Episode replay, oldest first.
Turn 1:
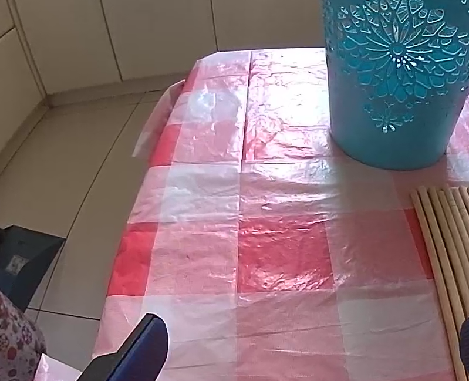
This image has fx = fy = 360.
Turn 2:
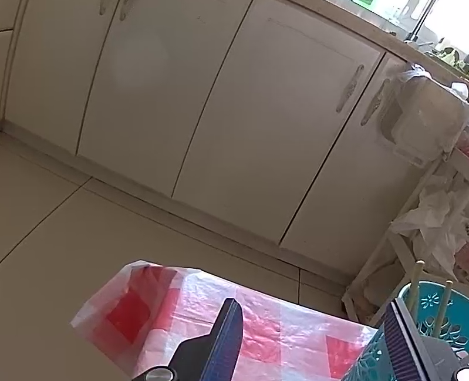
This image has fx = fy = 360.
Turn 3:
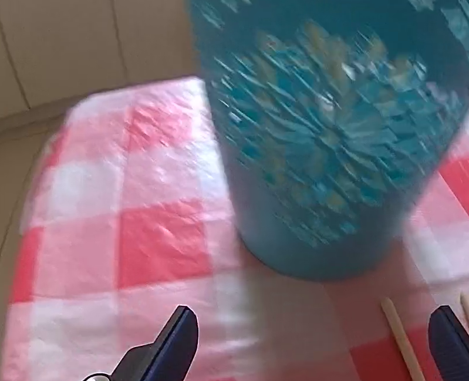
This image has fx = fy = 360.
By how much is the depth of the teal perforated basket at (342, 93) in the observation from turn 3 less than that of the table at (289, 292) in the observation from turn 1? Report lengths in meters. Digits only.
0.100

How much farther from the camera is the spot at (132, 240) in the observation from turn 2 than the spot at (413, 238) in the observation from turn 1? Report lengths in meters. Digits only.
0.823

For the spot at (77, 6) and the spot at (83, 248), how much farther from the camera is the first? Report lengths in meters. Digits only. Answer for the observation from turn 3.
0.629

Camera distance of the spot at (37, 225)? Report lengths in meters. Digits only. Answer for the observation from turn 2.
0.922

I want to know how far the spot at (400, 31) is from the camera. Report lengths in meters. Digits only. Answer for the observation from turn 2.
1.214

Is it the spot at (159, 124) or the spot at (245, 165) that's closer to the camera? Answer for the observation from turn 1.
spot at (245, 165)

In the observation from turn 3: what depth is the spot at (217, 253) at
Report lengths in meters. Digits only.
0.200

